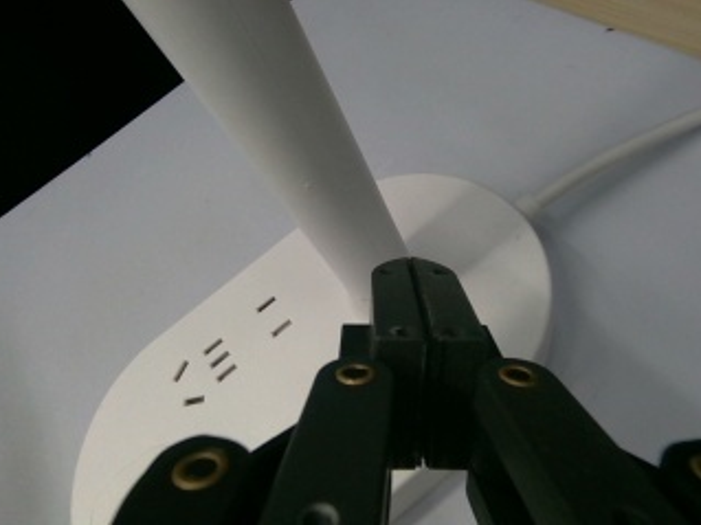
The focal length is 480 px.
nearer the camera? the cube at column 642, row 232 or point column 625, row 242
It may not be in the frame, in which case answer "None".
None
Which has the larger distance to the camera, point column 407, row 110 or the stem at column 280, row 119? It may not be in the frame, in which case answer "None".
Point column 407, row 110
